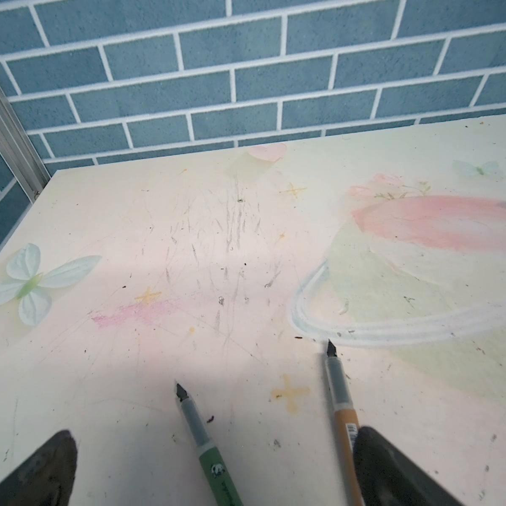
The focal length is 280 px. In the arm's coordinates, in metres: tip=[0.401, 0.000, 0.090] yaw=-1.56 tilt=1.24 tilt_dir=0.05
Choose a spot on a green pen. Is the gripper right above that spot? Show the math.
Green pen: pixel (206, 447)
Going straight down, the gripper lands at: (224, 488)
Error right in the image ≈ -0.010 m
Error up in the image ≈ 0.018 m
Image right, in the arm's axes = (cos(yaw), sin(yaw)) = (cos(-1.56), sin(-1.56)) = (0.011, -1.000)
Image up, in the arm's axes = (-sin(yaw), cos(yaw)) = (1.000, 0.011)
Move = error right × image right + error up × image up = -0.010 × (0.011, -1.000) + 0.018 × (1.000, 0.011) = (0.018, 0.010) m
Goal = tip + move = (0.401, 0.000) + (0.018, 0.010) = (0.419, 0.010) m
Distance to move = √(0.018² + 0.010²) = 0.021 m
Lined up (within 0.02 m)? 0.021 ≥ 0.02, so no
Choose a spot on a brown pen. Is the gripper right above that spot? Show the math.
Brown pen: pixel (341, 416)
Going straight down, the gripper lands at: (224, 488)
Error right in the image ≈ 0.068 m
Error up in the image ≈ 0.029 m
Image right, in the arm's axes = (cos(yaw), sin(yaw)) = (cos(-1.56), sin(-1.56)) = (0.011, -1.000)
Image up, in the arm's axes = (-sin(yaw), cos(yaw)) = (1.000, 0.011)
Move = error right × image right + error up × image up = 0.068 × (0.011, -1.000) + 0.029 × (1.000, 0.011) = (0.030, -0.068) m
Goal = tip + move = (0.401, 0.000) + (0.030, -0.068) = (0.431, -0.068) m
Distance to move = √(0.030² + (-0.068)²) = 0.074 m
Lined up (within 0.02 m)? 0.074 ≥ 0.02, so no
